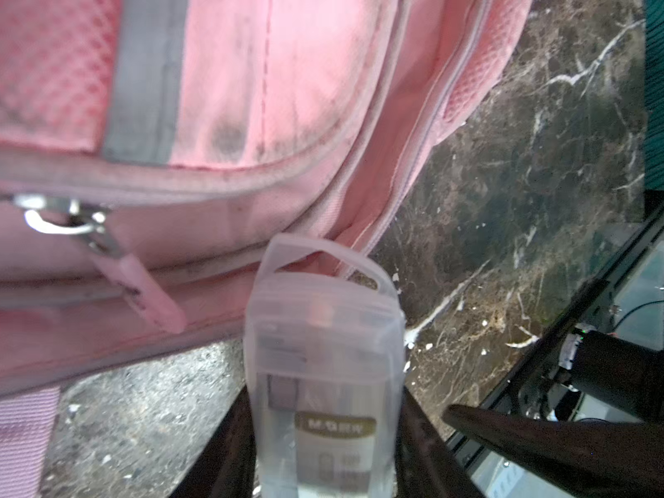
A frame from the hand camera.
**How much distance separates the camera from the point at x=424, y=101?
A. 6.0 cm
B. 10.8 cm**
B

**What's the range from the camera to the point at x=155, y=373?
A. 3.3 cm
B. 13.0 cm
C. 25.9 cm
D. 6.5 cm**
B

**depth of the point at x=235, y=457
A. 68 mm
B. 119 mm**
A

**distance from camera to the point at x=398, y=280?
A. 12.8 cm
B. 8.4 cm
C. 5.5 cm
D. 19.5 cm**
D

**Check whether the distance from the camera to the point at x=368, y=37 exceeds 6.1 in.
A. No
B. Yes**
A

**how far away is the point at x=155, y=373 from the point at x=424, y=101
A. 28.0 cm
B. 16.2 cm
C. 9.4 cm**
B

